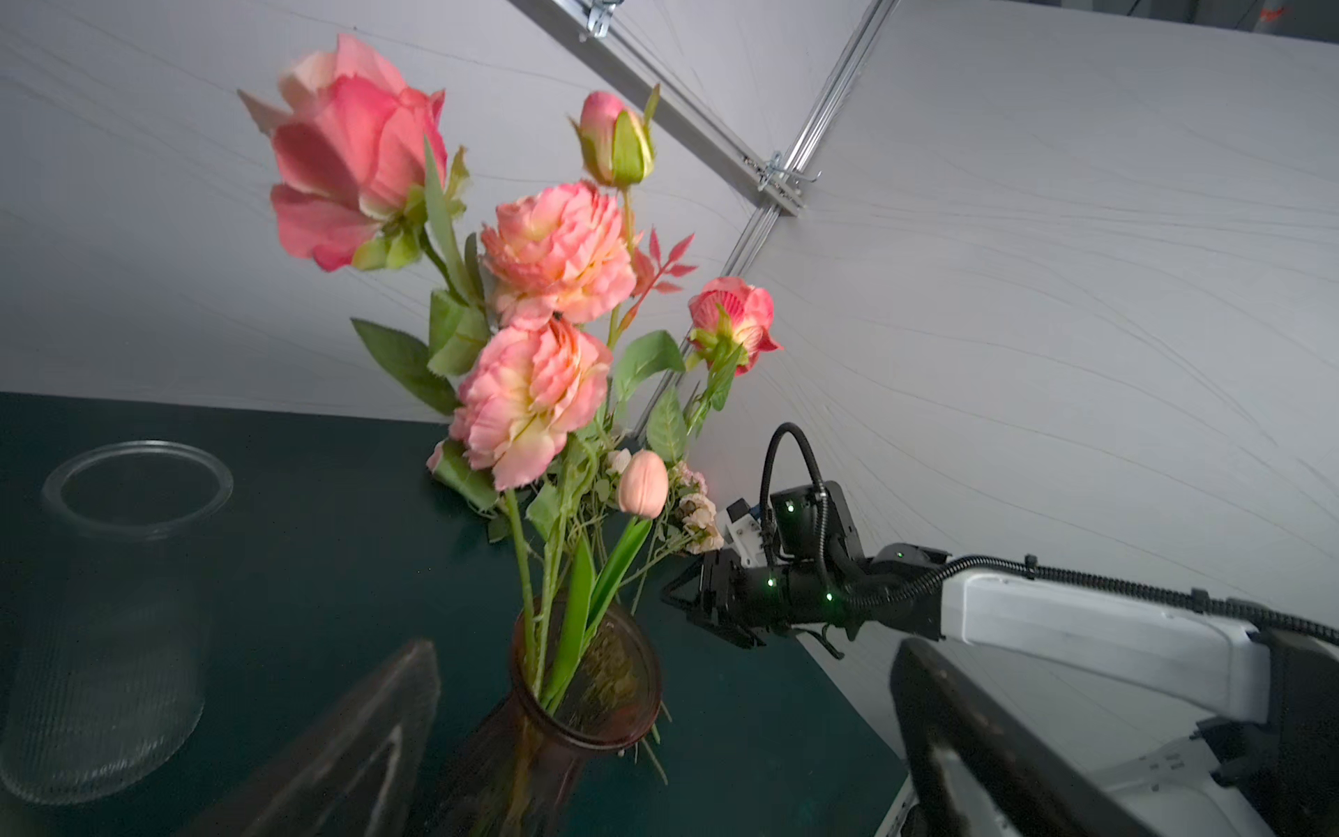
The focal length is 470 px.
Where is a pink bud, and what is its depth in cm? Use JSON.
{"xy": [644, 486], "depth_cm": 30.1}
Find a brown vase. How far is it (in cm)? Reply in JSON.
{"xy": [509, 780], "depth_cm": 27.2}
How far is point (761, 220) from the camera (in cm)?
94.8
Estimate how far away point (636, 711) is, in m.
0.28
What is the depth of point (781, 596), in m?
0.47
